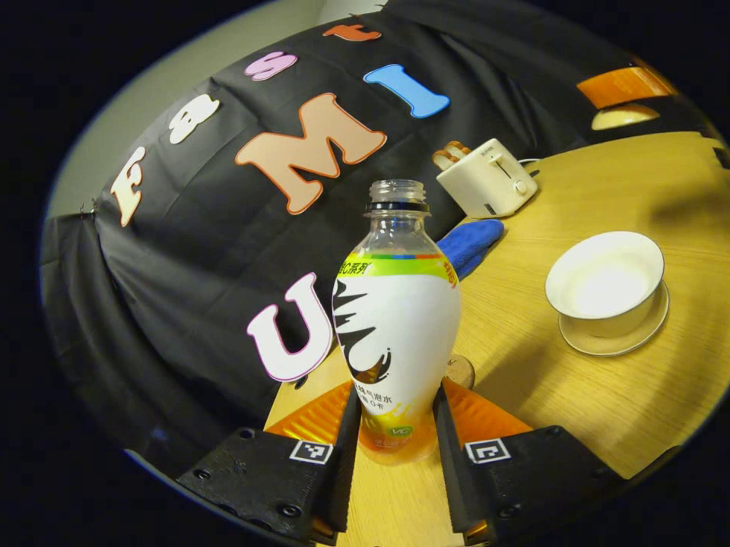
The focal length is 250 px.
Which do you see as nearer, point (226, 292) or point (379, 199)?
point (379, 199)

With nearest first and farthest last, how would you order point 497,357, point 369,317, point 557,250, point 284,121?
point 369,317
point 497,357
point 557,250
point 284,121

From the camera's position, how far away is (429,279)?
0.088m

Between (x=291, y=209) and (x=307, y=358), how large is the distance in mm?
451

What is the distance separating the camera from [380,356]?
0.091 meters

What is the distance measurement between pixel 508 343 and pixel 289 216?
0.630 meters

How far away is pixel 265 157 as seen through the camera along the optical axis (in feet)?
1.942

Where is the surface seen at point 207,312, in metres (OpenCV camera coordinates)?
(-0.528, 0.140, 0.675)

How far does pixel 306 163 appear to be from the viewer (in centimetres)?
59.9

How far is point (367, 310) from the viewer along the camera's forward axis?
0.296 ft

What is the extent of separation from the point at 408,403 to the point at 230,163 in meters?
0.809

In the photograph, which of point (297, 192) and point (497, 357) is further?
point (297, 192)

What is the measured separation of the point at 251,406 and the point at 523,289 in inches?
36.65

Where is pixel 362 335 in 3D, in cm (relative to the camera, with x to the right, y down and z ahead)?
(-0.1, 2.7, 9.2)

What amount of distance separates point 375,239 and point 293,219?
0.605 meters

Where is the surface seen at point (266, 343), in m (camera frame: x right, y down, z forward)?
(-0.291, 0.227, 0.641)

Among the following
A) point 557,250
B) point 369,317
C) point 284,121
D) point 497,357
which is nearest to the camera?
point 369,317

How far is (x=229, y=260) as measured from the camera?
2.188 feet

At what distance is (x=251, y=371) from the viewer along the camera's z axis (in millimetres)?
703

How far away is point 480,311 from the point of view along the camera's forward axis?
0.245m

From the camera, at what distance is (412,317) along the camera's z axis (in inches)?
3.39

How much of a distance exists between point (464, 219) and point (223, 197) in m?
0.725

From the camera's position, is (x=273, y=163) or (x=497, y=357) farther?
(x=273, y=163)
